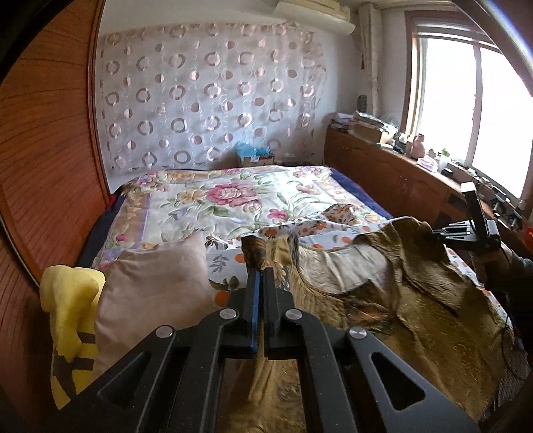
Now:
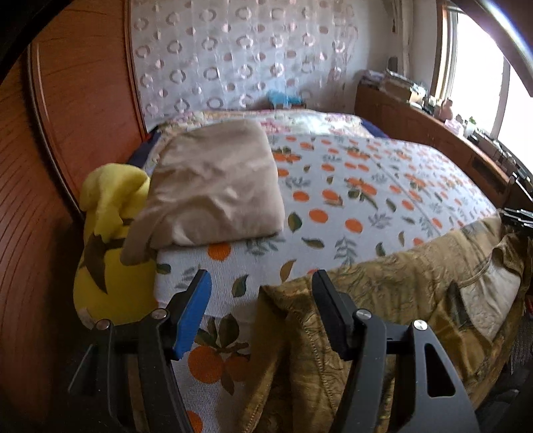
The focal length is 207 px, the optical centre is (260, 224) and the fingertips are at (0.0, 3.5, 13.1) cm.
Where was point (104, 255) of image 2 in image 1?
[71, 374]
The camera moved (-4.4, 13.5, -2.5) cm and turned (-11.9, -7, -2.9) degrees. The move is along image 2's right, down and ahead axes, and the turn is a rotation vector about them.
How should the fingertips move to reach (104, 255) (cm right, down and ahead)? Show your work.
In image 1: (71, 374)
Lens distortion: too large to triangulate
Depth ≈ 24.4 cm
Right of the camera ≈ -23.7 cm
Down from the camera ≈ 4.8 cm
Offset = (right, down, depth) - fingertips = (-23.7, 4.8, 24.4) - (0.0, 3.5, 13.1) = (-23.7, 1.3, 11.3) cm
Would closing now pinch that exact spot? no
